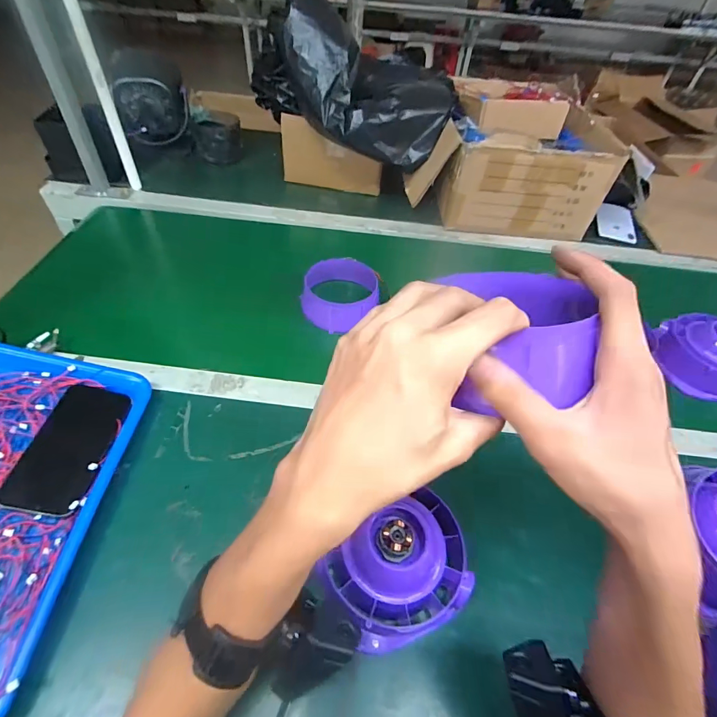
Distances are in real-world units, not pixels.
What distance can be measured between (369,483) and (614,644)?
0.588 feet

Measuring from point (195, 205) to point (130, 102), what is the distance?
10.82 inches

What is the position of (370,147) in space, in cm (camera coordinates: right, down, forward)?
(2.2, -38.6, 71.2)

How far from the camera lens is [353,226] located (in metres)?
0.81

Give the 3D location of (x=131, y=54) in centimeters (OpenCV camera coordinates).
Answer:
(-46.6, -62.4, 78.2)

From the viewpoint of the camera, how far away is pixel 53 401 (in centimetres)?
44.1

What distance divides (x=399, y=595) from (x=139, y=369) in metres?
0.42

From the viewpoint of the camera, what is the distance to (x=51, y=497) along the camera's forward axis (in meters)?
0.38

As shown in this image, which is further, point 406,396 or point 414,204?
point 414,204

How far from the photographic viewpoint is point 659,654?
20.1 cm

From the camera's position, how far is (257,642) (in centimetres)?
22.2

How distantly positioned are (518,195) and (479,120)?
0.20 meters

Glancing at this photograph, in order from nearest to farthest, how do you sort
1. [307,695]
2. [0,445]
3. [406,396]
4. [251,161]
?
[406,396]
[307,695]
[0,445]
[251,161]

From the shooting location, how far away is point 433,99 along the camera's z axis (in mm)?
749

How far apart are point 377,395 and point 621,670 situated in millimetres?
210

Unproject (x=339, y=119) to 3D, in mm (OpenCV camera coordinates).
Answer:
(-33, -411, 667)

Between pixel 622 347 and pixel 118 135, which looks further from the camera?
pixel 118 135

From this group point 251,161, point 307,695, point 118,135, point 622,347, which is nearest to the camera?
point 622,347

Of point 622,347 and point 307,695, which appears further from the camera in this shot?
point 307,695

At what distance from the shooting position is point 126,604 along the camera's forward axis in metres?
0.35

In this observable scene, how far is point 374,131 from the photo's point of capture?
69.1cm

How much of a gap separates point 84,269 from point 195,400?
508mm

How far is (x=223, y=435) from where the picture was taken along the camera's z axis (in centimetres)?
46.0
